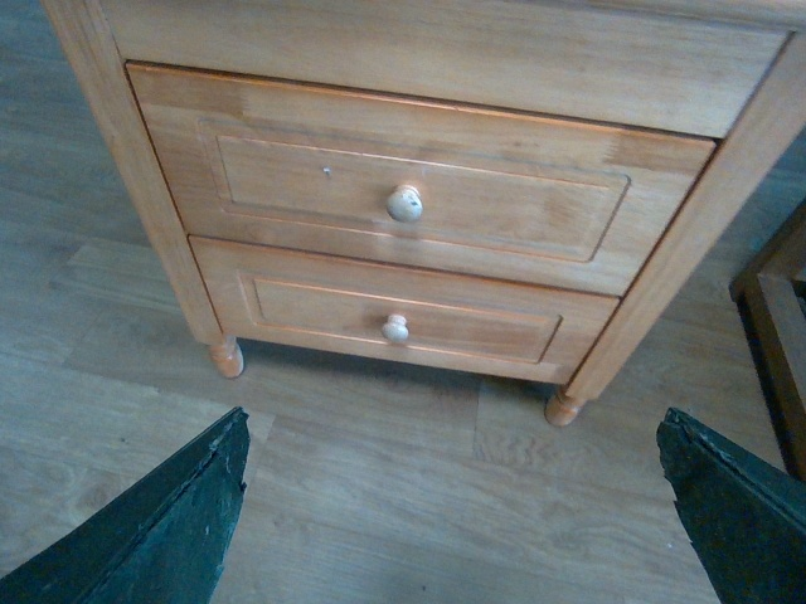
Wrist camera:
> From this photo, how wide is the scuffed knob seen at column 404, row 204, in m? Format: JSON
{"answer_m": 0.024}
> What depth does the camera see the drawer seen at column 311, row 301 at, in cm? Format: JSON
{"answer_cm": 47.3}
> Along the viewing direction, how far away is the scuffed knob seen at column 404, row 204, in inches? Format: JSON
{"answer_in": 13.5}
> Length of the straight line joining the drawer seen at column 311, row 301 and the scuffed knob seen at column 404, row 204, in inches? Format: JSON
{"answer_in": 6.6}
